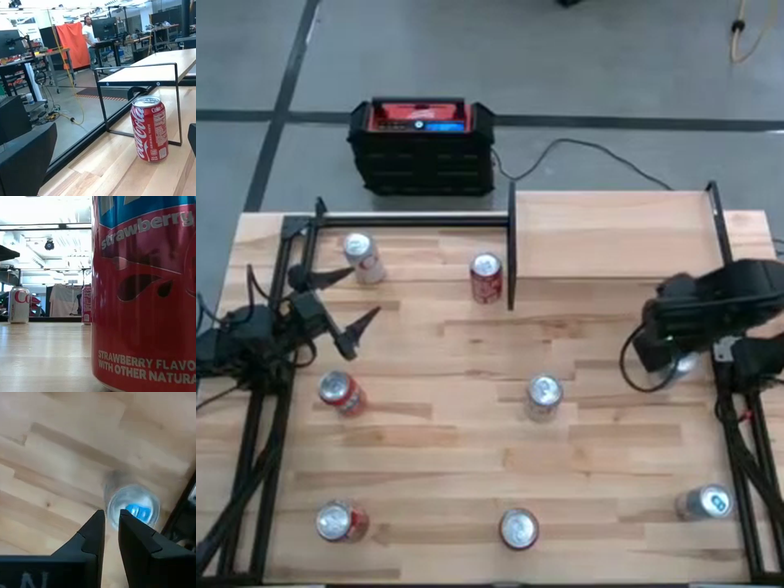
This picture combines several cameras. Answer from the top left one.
The left/right gap between the gripper fingers and the red cola can located at <149, 129> measures 6.5 centimetres right.
The red cola can located at <149, 129> lies ahead of the gripper tips, along the gripper axis, by 18.4 centimetres.
